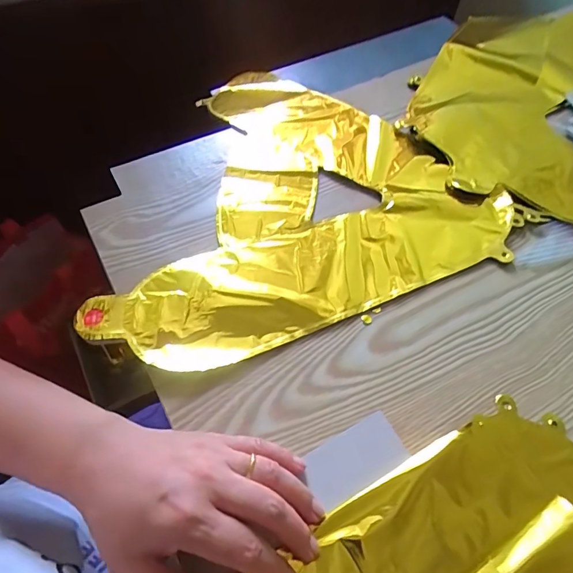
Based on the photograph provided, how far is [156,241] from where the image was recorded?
393mm

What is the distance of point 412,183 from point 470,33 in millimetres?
370

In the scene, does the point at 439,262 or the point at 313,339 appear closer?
the point at 313,339

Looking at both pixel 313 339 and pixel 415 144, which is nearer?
pixel 313 339

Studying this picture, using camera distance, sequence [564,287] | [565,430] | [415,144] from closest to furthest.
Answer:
[565,430]
[564,287]
[415,144]

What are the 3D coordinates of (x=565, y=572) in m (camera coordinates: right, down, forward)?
(0.171, 0.176, 0.260)

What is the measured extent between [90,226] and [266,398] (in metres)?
0.240

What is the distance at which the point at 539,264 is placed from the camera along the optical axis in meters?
0.398

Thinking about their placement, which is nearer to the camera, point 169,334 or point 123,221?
point 169,334

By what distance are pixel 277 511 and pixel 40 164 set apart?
74.2 centimetres

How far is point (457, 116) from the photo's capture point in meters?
0.513

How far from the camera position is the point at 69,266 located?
0.883 meters

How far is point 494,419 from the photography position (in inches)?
12.38

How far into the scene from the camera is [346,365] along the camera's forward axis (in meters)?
0.336

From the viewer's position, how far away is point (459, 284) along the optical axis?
381 millimetres

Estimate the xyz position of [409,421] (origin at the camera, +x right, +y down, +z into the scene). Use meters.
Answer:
(0.092, 0.100, 0.315)

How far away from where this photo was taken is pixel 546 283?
387 mm

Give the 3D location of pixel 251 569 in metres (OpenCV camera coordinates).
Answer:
(-0.019, 0.154, 0.230)

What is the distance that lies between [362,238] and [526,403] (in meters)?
0.190

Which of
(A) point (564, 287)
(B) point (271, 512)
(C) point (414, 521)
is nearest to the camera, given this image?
(B) point (271, 512)

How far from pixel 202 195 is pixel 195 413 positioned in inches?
8.78

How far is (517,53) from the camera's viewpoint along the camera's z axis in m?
0.595

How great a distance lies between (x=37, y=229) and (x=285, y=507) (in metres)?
0.854
